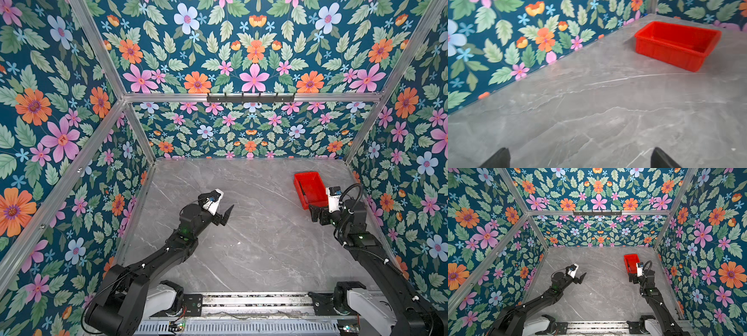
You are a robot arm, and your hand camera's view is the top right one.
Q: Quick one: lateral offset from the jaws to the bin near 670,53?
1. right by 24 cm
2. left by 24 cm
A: 1
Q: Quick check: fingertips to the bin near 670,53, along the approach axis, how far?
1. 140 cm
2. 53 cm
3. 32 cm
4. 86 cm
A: 3
